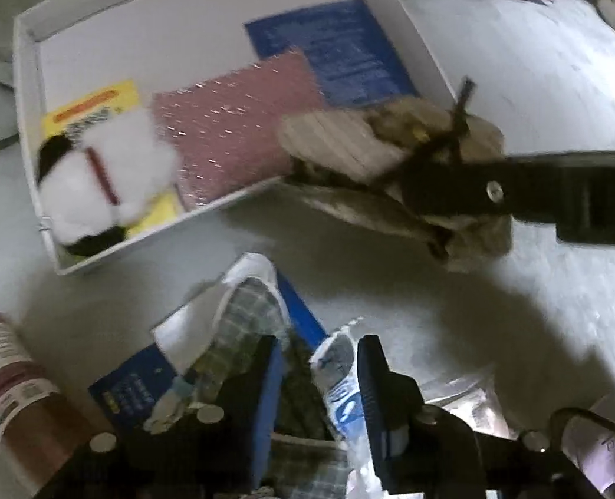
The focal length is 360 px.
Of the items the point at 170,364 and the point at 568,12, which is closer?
the point at 170,364

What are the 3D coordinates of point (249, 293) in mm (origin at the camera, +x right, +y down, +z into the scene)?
(-23, 17, 140)

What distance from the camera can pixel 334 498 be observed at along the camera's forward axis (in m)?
0.12

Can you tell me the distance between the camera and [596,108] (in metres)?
0.29

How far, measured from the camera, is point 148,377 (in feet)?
0.55

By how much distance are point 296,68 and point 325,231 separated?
4.33 inches

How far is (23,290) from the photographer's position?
183 millimetres

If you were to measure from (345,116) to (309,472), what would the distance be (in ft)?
0.45

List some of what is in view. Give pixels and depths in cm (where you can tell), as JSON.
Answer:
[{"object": "blue packet", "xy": [127, 387], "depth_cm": 16.4}, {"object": "green plaid cloth", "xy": [249, 322], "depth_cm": 13.5}, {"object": "dark red bottle", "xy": [2, 387]}]

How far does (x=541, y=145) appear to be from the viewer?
252mm

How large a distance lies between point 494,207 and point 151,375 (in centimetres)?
17.3

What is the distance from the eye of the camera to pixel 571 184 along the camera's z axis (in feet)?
0.21

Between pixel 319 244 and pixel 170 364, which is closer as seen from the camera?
pixel 170 364

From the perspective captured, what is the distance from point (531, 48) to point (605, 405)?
39.2 centimetres

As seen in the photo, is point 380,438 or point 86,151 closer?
point 380,438

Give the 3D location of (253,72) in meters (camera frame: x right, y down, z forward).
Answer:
(-0.035, -0.113, 0.210)

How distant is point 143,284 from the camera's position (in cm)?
19.0

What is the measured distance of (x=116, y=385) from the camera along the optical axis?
0.17 meters
